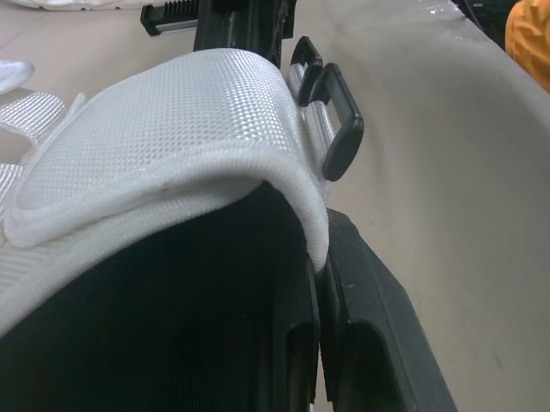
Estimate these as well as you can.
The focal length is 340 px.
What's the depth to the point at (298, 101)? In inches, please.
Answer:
4.1 in
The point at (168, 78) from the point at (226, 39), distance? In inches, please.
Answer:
2.1 in
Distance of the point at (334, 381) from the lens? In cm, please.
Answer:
6.4 cm
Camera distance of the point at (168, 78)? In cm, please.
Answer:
8.7 cm
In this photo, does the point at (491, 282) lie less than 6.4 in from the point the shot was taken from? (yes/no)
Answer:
yes
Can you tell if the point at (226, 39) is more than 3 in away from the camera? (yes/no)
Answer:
yes
